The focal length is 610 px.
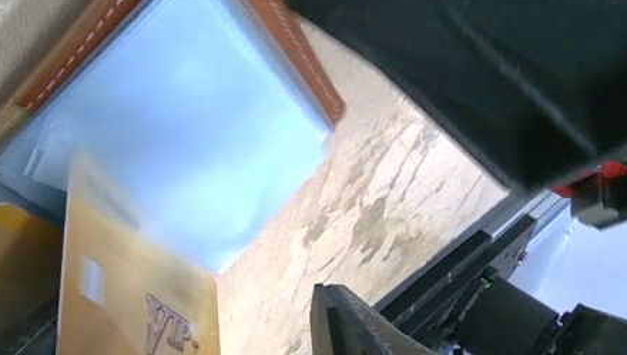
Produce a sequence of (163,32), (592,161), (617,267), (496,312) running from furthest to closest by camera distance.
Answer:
(617,267) > (496,312) > (592,161) > (163,32)

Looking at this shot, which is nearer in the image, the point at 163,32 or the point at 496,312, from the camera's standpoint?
the point at 163,32

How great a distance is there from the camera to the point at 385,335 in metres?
0.107

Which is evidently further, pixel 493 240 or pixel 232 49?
pixel 493 240

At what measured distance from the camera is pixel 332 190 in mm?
254

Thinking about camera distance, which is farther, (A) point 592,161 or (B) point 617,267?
(B) point 617,267

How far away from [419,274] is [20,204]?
329 mm

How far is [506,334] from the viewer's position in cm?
44.7

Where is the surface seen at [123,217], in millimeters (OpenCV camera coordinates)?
(-47, 10, 145)

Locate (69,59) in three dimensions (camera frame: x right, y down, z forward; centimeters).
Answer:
(-5.0, -2.4, 12.0)

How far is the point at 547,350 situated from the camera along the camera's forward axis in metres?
0.433

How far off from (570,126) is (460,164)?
21.5cm

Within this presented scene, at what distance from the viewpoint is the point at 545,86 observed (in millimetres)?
148

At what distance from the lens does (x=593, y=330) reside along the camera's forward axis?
428 millimetres

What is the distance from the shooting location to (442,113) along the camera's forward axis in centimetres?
16.0

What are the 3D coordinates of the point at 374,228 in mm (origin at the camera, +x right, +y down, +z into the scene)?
(29, 26, 311)

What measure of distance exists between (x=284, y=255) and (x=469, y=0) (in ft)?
0.463

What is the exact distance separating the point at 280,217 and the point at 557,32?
0.406 feet

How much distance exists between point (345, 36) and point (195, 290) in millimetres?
80

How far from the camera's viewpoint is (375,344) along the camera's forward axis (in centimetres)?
10.2

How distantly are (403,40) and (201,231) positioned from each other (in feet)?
0.244

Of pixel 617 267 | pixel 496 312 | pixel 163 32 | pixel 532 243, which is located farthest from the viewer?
pixel 617 267

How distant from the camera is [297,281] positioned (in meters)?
0.273
